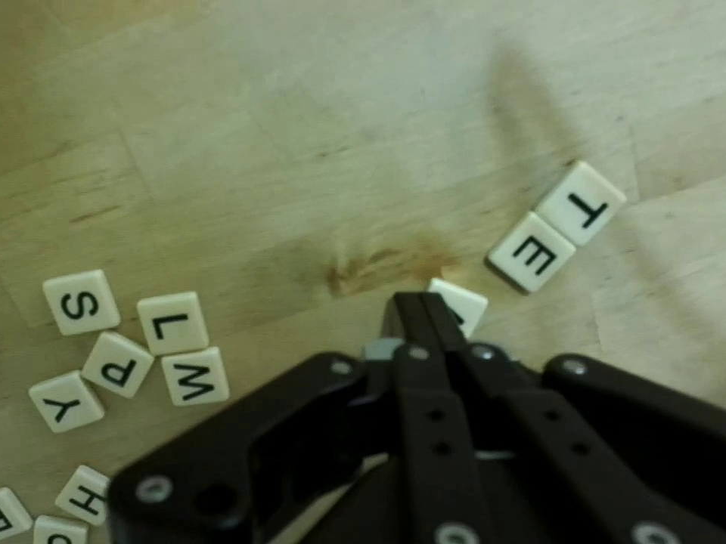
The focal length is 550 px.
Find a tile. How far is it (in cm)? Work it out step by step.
Position in the image: (117, 367)
Endpoints: (91, 351), (144, 378)
Size in pixels = √((144 - 91)² + (378 - 351)²) = 59 px
True size ≈ 1.9 cm
Depth = focal length · true size / size in pixels = 550 · 1.9 / 59 = 17.7 cm
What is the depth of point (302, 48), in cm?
14.8
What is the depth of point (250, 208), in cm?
16.4
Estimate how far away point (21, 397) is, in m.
0.188
